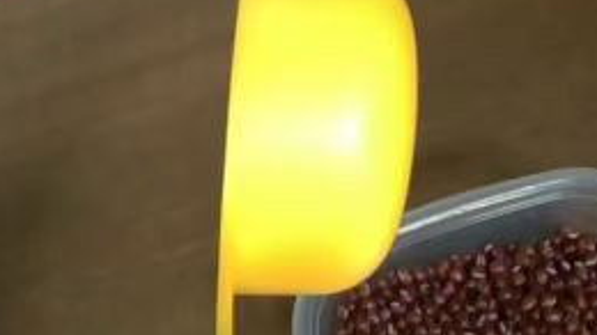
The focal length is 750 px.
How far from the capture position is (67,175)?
446 mm

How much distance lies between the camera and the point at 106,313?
0.403 m

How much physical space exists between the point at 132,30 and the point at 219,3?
2.42 inches

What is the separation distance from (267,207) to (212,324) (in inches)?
12.15

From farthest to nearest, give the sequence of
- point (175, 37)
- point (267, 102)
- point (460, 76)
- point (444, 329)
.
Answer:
point (175, 37) > point (460, 76) > point (444, 329) > point (267, 102)

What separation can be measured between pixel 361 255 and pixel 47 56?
438mm

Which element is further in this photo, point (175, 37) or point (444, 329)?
point (175, 37)

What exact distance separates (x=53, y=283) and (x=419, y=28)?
261mm

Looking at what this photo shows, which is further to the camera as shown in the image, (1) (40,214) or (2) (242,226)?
(1) (40,214)

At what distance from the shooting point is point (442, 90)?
0.432 meters

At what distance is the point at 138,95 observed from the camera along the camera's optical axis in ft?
1.524

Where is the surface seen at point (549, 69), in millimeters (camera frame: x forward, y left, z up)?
(427, -140, 55)

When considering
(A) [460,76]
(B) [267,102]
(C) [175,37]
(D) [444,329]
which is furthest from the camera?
(C) [175,37]

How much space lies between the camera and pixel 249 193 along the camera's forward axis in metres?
0.094

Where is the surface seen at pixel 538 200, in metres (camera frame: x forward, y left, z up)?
(0.322, -0.100, -0.014)

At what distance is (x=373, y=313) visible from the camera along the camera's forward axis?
1.081 ft

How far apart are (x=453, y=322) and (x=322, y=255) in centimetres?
24.1

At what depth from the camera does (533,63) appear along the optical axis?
0.430 metres

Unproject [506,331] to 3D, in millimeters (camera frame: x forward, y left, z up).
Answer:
(323, -86, -68)

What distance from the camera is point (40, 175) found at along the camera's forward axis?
17.69 inches

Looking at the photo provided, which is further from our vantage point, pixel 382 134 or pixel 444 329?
pixel 444 329

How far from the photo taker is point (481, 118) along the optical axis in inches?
16.57
